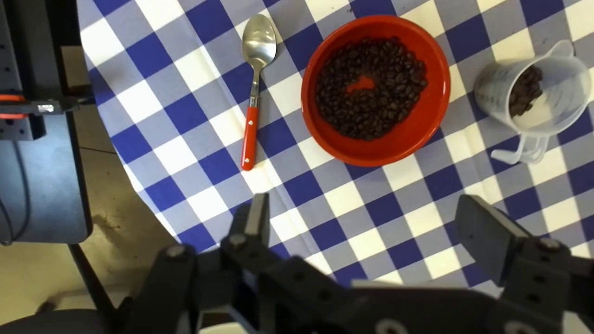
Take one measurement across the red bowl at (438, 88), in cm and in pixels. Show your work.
Real span: about 16.3 cm
Edge pixels: (301, 91), (450, 91)
Span in the image = 450 - 301 = 149 px
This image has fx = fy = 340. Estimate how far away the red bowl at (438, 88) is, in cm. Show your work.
Distance = focal length * real span / span in the image = 340 * 16.3 / 149 = 37.2 cm
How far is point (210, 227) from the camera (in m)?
0.499
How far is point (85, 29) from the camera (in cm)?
40.6
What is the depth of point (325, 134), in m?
0.407
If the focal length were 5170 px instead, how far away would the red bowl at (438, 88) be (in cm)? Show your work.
Distance = focal length * real span / span in the image = 5170 * 16.3 / 149 = 565.6 cm
